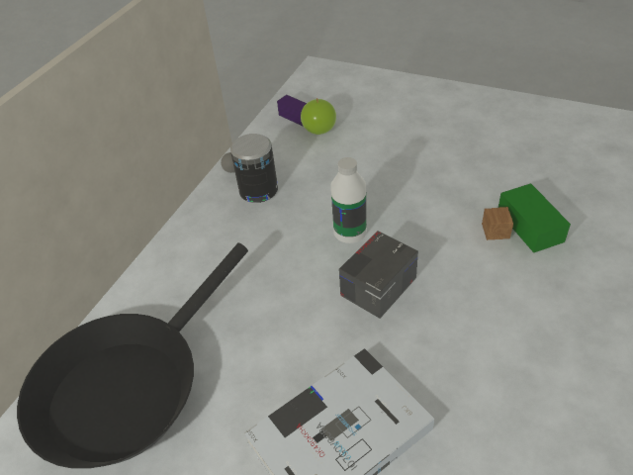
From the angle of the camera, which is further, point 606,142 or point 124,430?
point 606,142

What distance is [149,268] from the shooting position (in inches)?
41.57

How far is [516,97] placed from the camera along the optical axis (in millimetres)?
1334

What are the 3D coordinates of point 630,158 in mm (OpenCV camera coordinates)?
(593, -148, 1169)

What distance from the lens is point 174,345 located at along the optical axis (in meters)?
0.909

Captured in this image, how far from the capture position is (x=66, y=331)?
1393mm

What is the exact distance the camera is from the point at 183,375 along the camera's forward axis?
34.82 inches

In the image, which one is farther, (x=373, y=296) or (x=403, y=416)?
(x=373, y=296)

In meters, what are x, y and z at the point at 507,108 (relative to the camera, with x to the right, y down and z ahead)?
(0.404, -0.273, 1.308)

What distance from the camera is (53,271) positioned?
4.290 feet

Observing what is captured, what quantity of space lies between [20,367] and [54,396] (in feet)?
1.538

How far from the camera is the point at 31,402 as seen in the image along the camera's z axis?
33.61 inches

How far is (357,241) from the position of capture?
106.7 cm

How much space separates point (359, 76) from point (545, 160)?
0.478m

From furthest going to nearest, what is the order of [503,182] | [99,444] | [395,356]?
[503,182] > [395,356] > [99,444]

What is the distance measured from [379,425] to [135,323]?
39.6 centimetres

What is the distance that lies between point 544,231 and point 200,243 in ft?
1.899

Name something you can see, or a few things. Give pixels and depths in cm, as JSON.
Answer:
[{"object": "block", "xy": [534, 218], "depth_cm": 101.7}, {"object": "box", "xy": [378, 273], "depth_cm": 92.7}, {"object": "pan", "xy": [112, 384], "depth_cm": 89.6}, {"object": "can", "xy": [254, 167], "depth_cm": 108.9}]
